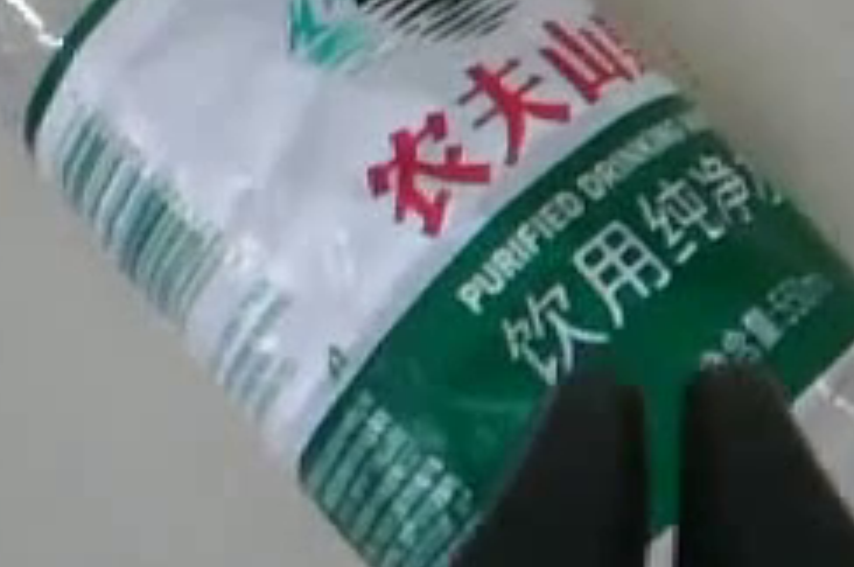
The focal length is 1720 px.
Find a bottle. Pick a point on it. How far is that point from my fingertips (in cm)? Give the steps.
Where the fingertips would meet: at (657, 489), depth ≈ 12.0 cm
Bottle: at (358, 138), depth ≈ 20.4 cm
Ahead = object depth − fingertip depth = 20.4 − 12.0 = 8.4 cm
Right of the fingertips ≈ -3.6 cm
Down from the fingertips ≈ -1.9 cm
Total distance = √(ahead² + right² + down²) = √(8.4² + (-3.6)² + (-1.9)²) = 9.3 cm
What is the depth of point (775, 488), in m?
0.097
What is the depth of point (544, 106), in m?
0.204
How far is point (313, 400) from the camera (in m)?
0.204
